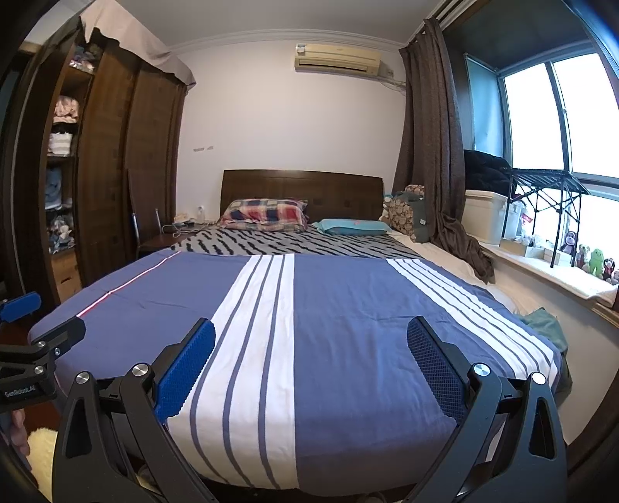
[INFO] sensor-to-spot at pixel (383, 158) distance: 206.2 cm
[INFO] depth at the spot at pixel (229, 297): 65.8 cm
[INFO] larger camera distance the spot at pixel (357, 192) or the spot at pixel (316, 274): The spot at pixel (357, 192)
[INFO] the spot at pixel (458, 118) camera range: 117.3 cm
[INFO] estimated depth of the spot at pixel (492, 167): 116.6 cm
[INFO] the spot at pixel (178, 258) distance from lens: 96.6 cm
